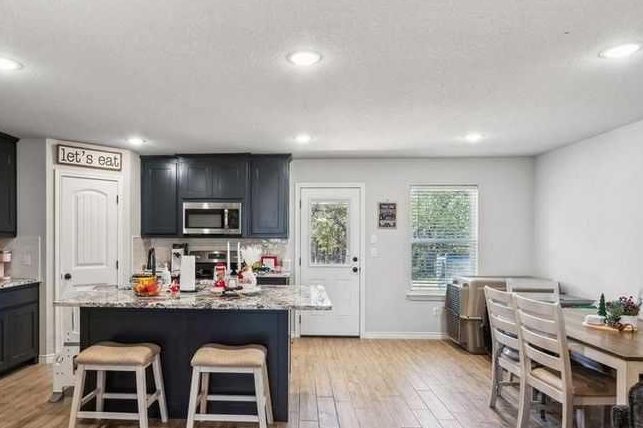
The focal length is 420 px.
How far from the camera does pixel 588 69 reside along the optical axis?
289cm

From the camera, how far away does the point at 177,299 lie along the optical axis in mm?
2876

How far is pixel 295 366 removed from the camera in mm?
4337

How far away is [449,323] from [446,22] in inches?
169

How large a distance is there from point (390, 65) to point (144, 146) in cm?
328

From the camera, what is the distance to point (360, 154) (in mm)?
5564

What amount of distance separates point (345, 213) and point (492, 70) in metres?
3.18

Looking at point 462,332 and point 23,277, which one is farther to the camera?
point 462,332

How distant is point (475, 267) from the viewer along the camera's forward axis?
583 centimetres

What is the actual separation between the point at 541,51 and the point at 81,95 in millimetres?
3045

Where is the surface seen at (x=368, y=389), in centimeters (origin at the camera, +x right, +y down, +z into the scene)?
(41, 157, 372)

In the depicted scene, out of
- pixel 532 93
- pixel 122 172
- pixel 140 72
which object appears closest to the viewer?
pixel 140 72

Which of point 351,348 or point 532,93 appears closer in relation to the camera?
point 532,93

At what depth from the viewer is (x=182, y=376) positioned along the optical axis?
295 centimetres

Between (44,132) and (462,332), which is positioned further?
(462,332)

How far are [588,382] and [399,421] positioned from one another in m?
1.22

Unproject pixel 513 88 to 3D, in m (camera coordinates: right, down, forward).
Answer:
(1.32, -0.86, 3.19)

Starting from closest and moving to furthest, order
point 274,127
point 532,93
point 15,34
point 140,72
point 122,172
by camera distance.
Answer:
point 15,34
point 140,72
point 532,93
point 274,127
point 122,172

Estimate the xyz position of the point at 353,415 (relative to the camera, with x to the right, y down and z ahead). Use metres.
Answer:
(0.24, 1.53, 3.14)

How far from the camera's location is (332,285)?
5702mm

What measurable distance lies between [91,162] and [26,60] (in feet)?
7.99

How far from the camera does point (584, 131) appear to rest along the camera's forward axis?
4.51m

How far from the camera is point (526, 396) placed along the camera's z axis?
2.91 m
